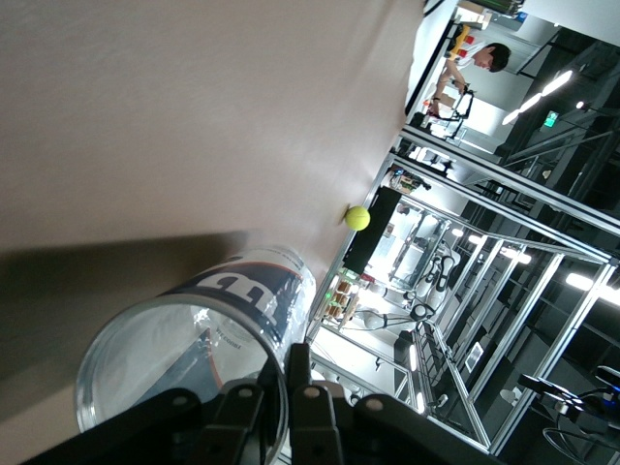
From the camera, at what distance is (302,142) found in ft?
1.108

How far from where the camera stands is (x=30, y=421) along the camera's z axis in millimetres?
161

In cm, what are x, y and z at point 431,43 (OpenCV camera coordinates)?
(32.8, -53.5, 103.1)

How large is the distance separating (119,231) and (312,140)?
0.243m

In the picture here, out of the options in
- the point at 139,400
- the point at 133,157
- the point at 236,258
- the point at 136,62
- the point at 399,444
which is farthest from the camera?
the point at 236,258

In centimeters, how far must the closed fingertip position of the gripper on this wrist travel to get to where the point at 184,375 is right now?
6.5

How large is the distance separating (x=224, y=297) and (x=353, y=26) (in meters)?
0.274

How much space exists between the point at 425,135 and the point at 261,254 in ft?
4.642

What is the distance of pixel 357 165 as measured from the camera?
0.762 metres

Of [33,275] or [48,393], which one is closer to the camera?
[33,275]

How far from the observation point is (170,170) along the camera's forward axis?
17.0 cm

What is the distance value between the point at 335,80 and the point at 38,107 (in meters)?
0.284

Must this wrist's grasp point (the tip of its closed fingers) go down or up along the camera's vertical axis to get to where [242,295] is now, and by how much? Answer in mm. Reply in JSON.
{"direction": "up", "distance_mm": 39}

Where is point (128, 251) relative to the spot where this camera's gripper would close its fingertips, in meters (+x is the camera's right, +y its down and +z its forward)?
(-0.073, -0.056, 0.005)

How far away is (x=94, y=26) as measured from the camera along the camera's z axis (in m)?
0.104

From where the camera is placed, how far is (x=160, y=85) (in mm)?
139

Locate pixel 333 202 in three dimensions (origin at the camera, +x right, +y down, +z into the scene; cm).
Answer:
(3.9, -6.3, 70.3)

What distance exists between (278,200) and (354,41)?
0.159 meters

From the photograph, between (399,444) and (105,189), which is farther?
(105,189)

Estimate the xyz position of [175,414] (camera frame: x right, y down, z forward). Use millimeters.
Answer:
(-38, 50, 104)

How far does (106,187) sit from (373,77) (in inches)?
16.98

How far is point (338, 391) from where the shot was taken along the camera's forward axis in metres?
0.134

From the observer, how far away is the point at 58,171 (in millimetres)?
115

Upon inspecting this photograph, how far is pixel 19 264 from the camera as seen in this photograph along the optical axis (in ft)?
0.389

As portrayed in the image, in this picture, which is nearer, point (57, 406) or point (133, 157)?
point (133, 157)

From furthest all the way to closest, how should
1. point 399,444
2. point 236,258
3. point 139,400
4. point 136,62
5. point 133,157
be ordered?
point 236,258
point 139,400
point 133,157
point 136,62
point 399,444

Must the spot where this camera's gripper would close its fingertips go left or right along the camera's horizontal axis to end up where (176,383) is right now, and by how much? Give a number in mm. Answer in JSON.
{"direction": "left", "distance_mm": 58}
